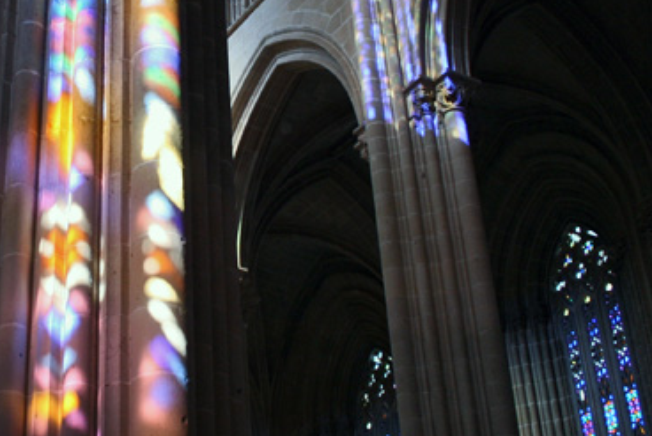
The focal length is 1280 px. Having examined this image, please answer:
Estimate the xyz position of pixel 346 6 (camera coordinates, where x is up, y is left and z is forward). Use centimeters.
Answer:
(234, -23, 1417)

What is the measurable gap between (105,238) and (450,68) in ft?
25.4

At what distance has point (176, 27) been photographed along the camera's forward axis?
5.66 m

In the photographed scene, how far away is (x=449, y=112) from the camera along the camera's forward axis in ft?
40.2

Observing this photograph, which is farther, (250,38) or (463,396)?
(250,38)

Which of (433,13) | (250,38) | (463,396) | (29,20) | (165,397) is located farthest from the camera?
(250,38)

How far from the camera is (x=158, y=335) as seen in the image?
490 cm

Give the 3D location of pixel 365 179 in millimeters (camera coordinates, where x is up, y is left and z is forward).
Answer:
(595, -601, 20049)

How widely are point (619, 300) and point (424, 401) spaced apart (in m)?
6.94

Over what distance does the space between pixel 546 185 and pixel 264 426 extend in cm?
662

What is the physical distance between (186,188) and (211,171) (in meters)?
0.28

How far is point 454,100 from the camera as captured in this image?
1231cm

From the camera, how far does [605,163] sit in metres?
17.6

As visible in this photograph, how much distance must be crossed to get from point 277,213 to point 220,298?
13.9 metres

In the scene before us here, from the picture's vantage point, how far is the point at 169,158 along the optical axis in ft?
17.4

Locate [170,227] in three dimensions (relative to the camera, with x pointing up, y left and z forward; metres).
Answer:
(-0.04, 0.63, 5.16)

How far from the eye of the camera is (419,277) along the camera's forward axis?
11.4 meters

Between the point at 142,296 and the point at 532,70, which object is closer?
the point at 142,296

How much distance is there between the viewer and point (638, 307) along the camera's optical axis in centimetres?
1659

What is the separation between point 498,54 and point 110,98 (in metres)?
12.5

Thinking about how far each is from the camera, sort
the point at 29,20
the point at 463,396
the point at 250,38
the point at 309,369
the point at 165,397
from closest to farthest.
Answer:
1. the point at 165,397
2. the point at 29,20
3. the point at 463,396
4. the point at 250,38
5. the point at 309,369

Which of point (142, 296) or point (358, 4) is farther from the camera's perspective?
point (358, 4)

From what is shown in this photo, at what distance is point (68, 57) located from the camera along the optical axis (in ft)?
18.5
